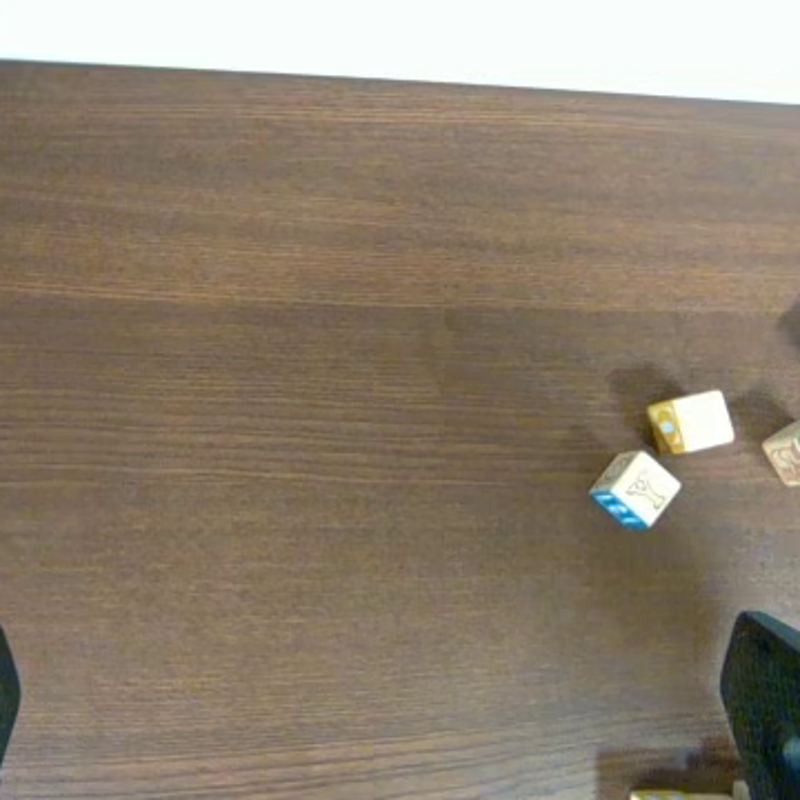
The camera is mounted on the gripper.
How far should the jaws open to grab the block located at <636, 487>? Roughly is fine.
4 centimetres

